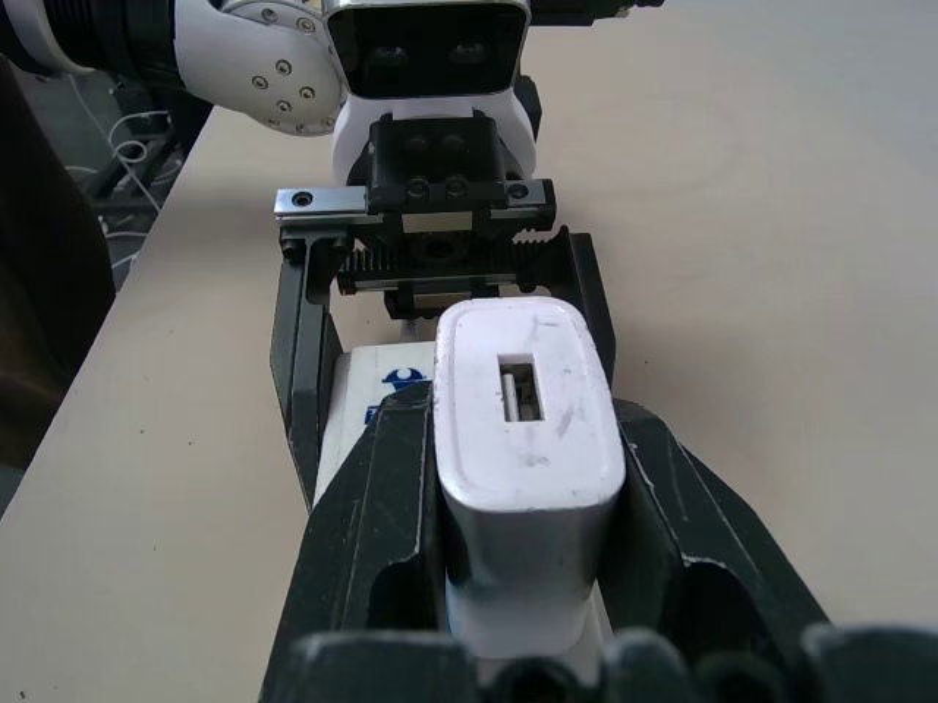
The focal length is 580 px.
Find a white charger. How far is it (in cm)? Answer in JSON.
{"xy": [525, 431], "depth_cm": 7.2}
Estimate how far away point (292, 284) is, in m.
0.155
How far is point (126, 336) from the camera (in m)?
0.230
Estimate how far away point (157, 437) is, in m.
0.191
